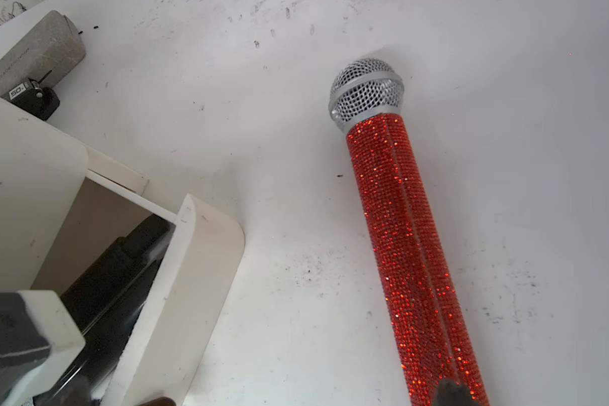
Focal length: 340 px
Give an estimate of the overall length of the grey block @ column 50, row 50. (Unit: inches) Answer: around 4.1 in
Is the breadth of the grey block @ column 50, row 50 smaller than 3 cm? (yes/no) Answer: no
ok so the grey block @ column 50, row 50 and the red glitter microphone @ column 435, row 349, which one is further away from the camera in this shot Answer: the grey block
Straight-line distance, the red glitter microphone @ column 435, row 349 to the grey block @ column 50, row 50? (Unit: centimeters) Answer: around 47.0 cm
